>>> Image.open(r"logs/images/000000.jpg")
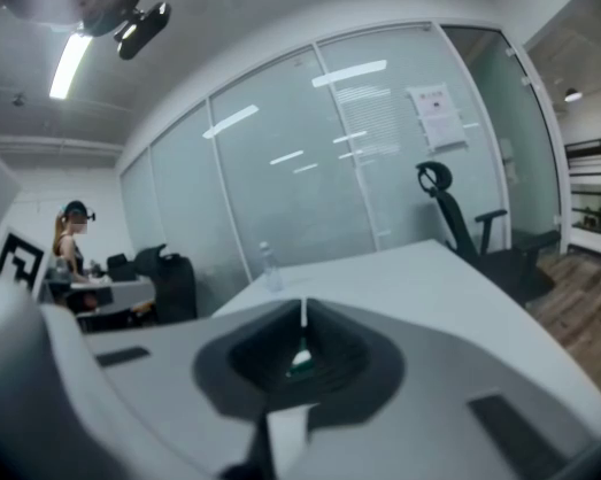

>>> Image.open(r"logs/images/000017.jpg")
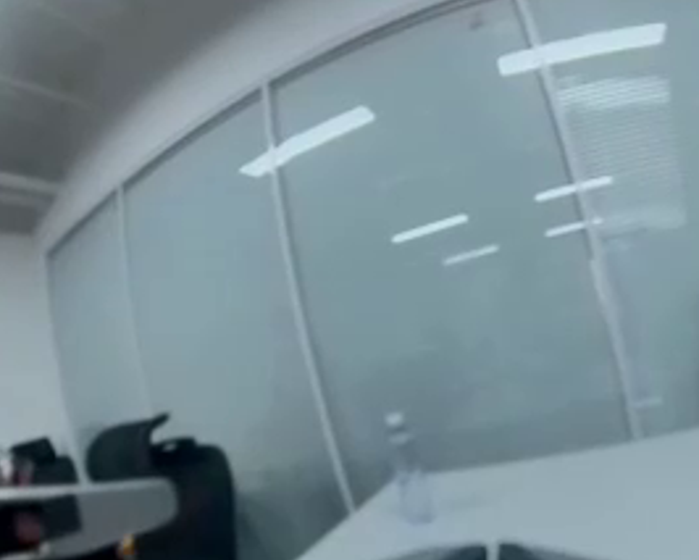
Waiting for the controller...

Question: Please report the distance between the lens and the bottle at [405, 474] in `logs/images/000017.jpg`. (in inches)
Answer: 28.3in

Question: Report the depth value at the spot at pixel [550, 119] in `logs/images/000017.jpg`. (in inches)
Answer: 46.0in

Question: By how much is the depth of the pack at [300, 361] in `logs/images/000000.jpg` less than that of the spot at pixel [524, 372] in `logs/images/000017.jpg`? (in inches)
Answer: 33.3in

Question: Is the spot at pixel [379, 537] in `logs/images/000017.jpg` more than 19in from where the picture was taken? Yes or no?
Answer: Yes

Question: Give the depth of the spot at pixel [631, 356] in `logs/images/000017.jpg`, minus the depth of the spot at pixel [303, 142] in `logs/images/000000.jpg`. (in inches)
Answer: -6.1in

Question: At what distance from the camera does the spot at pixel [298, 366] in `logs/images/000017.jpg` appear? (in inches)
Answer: 62.1in

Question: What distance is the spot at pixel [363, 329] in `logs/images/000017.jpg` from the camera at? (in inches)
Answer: 56.5in

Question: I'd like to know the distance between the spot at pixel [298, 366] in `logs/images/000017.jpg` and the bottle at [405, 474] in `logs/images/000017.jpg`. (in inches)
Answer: 35.8in

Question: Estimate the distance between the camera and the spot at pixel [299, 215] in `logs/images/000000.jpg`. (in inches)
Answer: 49.3in

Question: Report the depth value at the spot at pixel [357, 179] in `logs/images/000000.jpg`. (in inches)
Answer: 42.2in

